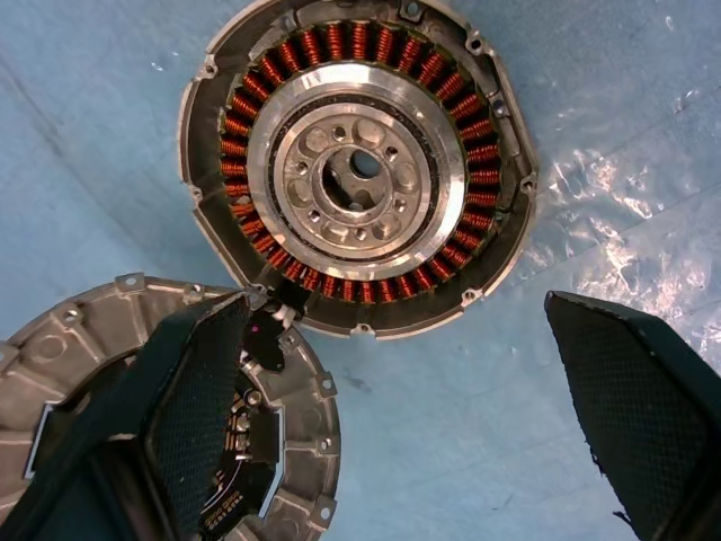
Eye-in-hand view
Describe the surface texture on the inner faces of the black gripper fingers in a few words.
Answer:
a fine, bumpy grid texture
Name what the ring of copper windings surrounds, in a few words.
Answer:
a round silver metal hub
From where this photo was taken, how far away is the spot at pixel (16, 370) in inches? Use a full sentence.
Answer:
In camera coordinates, the spot at pixel (16, 370) has a depth of 4.1 inches.
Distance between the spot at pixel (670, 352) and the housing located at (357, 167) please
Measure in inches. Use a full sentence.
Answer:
Going straight from the spot at pixel (670, 352) to the housing located at (357, 167) covers 3.5 inches.
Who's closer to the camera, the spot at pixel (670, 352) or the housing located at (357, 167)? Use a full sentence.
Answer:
Of the spot at pixel (670, 352) and the housing located at (357, 167), the camera is closer to the spot at pixel (670, 352).
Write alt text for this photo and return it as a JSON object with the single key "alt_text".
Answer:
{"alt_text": "Overhead view between two black gripper fingers of an opened motor with copper windings, beside a second round metal housing part, on a blue surface."}
